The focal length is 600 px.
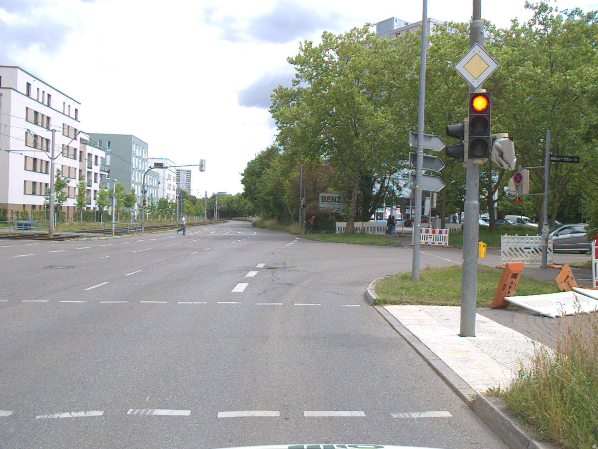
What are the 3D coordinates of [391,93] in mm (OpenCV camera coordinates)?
(6888, -9276, 44760)

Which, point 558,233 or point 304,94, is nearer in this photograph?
point 558,233

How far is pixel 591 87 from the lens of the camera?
61.8 ft

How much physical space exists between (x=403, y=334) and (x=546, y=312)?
10.6 feet

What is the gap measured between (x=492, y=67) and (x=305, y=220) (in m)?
46.0

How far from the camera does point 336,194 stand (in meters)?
55.2

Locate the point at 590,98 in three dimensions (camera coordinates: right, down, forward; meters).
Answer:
(9.33, -3.84, 19.19)

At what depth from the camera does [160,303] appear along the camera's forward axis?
10845mm

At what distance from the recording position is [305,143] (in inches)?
1847

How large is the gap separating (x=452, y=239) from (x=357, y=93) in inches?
460

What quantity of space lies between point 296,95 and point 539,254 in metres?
27.2

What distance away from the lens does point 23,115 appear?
241 feet

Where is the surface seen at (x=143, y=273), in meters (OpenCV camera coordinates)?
(-4.15, 1.24, 16.19)

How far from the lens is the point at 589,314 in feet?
15.7

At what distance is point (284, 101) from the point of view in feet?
143

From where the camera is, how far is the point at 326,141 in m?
44.7

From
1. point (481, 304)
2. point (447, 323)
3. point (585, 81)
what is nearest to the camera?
point (447, 323)

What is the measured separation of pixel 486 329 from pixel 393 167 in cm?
3898

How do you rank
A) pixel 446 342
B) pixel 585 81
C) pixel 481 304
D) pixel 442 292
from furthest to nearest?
pixel 585 81 > pixel 442 292 > pixel 481 304 > pixel 446 342

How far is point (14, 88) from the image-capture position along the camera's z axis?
7185 centimetres

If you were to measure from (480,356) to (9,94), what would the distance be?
7448cm

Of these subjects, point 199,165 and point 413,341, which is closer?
point 413,341

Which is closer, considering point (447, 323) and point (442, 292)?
point (447, 323)
